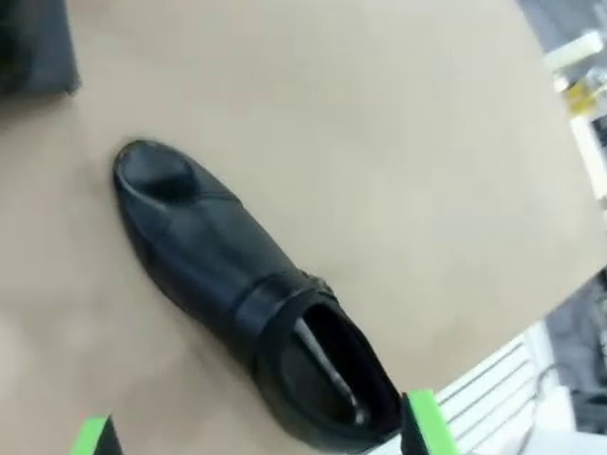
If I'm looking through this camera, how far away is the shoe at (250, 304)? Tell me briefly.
It's about 31.3cm away.
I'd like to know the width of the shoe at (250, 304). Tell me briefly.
roughly 7.0cm
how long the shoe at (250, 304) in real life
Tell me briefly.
Roughly 26.7cm.
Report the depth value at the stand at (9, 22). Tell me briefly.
Approximately 20.9cm.
